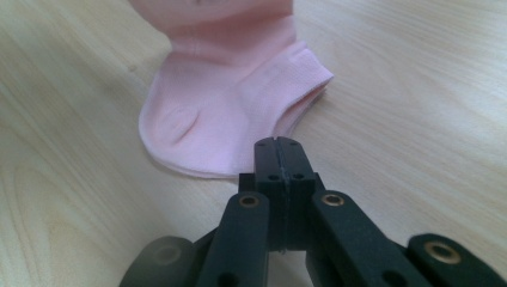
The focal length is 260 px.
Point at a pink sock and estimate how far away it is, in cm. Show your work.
Position in the image: (242, 78)
Endpoints: (151, 89), (322, 89)
Apparent size = 322 - 151 = 171 px
Physical size ≈ 9.6 cm
Depth = focal length * physical size / apparent size = 260 * 9.6 / 171 = 14.6 cm
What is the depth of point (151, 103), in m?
0.14
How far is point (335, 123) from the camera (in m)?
0.14
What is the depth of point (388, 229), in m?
0.11
